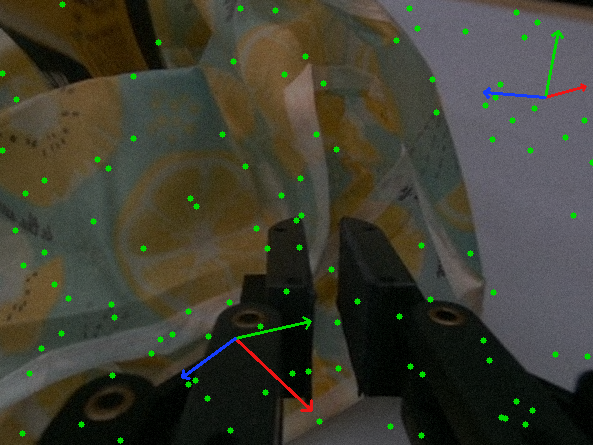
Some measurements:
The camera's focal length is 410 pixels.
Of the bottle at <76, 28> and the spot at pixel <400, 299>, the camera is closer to the spot at pixel <400, 299>.
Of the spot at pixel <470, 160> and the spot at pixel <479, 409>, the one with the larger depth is the spot at pixel <470, 160>.
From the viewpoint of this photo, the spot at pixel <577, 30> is 28.8 cm away.
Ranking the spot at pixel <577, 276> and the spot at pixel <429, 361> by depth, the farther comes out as the spot at pixel <577, 276>.
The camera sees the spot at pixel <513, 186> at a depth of 21.0 cm.
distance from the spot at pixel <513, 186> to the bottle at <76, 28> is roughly 20.7 cm
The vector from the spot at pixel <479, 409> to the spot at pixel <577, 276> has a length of 15.9 cm.
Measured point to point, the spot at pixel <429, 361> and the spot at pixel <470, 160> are 18.5 cm apart.
